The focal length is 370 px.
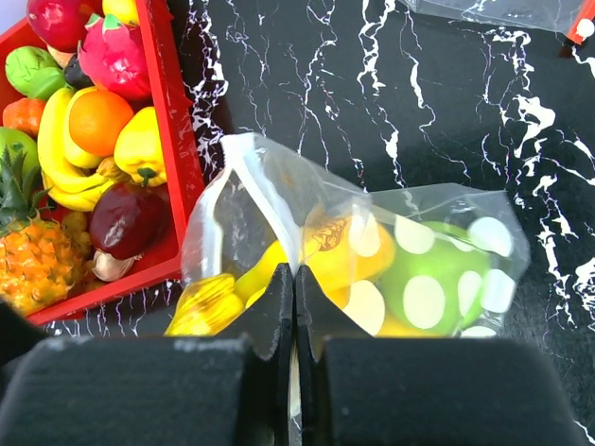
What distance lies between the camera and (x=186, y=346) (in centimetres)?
3.4

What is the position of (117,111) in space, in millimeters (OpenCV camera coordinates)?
(-203, -127, 418)

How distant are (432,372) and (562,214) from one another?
0.343 metres

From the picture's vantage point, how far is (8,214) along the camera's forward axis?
1.335 ft

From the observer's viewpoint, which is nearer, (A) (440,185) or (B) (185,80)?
(A) (440,185)

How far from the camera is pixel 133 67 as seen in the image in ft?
1.401

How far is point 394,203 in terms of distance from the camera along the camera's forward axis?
349 mm

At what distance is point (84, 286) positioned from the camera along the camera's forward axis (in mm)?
441

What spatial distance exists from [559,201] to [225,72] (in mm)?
391

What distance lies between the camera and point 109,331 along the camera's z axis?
1.543 ft

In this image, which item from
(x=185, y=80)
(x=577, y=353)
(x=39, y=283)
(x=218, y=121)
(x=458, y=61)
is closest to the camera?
(x=577, y=353)

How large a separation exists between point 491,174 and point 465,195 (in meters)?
0.028

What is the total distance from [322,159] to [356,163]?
38 mm

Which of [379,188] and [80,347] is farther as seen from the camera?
[379,188]

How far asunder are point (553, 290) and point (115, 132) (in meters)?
0.459

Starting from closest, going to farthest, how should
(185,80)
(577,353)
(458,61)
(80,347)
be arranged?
(80,347) → (577,353) → (458,61) → (185,80)

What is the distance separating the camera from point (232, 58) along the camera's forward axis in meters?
0.469

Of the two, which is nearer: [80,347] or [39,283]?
[80,347]

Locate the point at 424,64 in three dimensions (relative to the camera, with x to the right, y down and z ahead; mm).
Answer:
(128, -160, 371)

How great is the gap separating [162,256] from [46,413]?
44.3cm

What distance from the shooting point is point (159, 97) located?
0.396 meters

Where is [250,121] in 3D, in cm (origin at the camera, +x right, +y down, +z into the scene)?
(-5.6, -12.1, 44.2)

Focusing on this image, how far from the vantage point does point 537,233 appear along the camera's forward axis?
12.13 inches
